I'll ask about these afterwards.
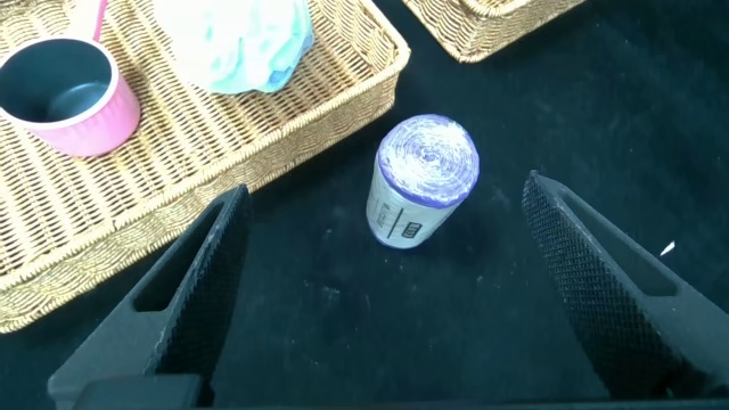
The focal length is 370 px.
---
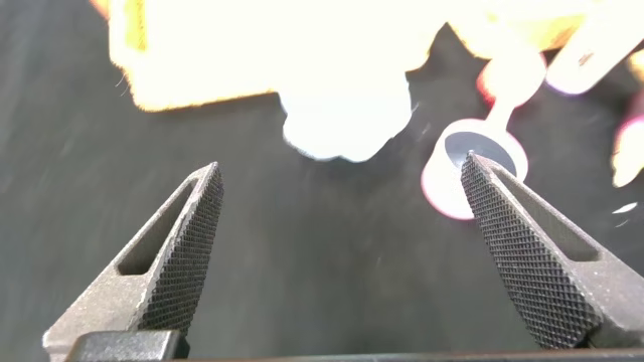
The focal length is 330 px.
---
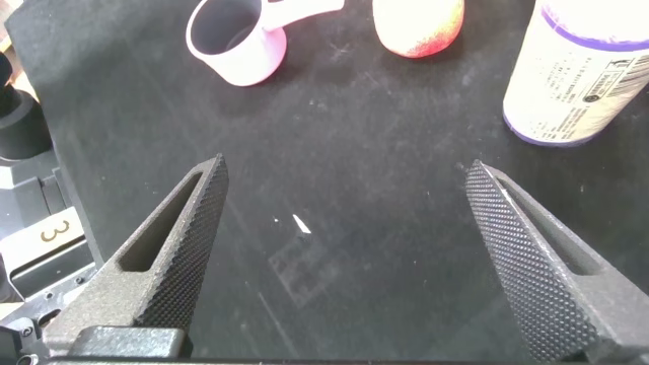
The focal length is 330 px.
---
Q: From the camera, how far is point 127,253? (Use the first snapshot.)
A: around 286 mm
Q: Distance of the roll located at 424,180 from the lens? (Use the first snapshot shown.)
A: around 226 mm
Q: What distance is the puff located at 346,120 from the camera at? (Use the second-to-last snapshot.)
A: around 306 mm
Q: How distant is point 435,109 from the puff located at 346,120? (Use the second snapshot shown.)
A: around 178 mm
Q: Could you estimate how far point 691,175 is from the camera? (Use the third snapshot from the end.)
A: around 379 mm
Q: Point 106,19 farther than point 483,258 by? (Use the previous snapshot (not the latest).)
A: around 133 mm
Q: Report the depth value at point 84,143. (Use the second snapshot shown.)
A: around 352 mm
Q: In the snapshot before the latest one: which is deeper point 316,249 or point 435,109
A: point 435,109
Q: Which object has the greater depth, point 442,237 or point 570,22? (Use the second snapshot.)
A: point 570,22
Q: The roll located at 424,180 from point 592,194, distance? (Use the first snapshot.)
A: around 236 mm
